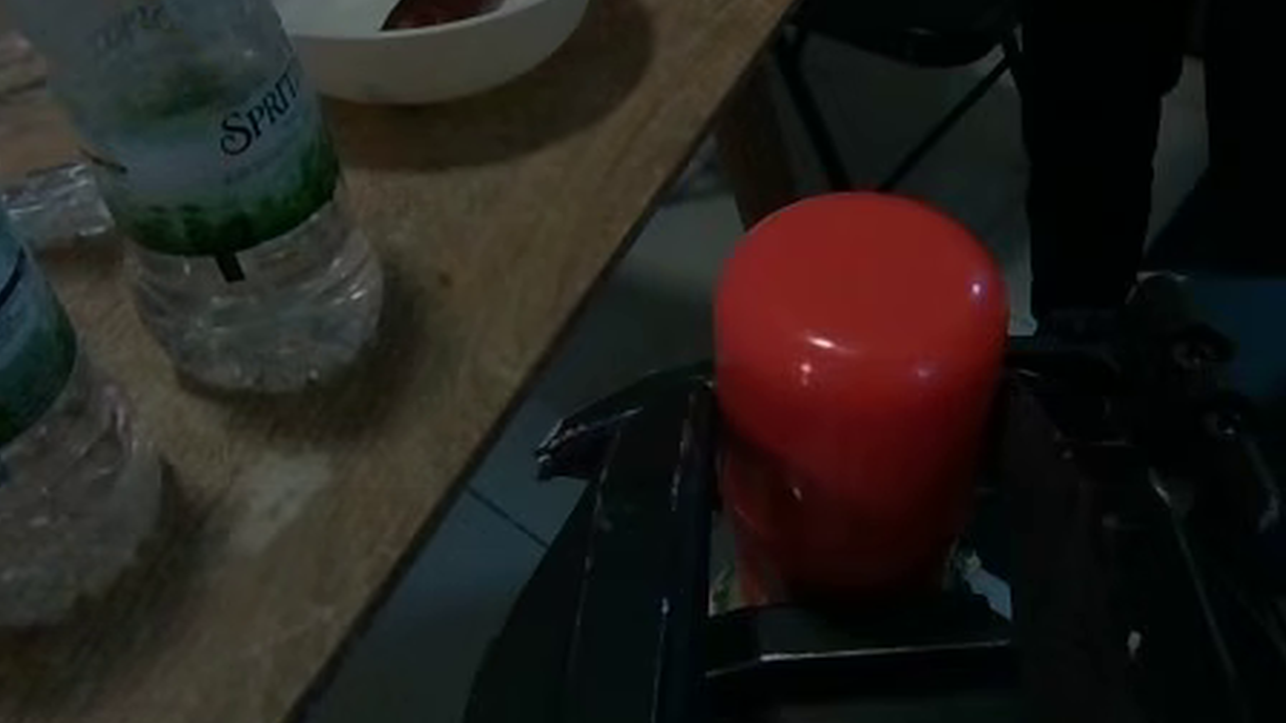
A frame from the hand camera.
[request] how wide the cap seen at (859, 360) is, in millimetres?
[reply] 25
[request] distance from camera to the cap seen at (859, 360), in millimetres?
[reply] 98
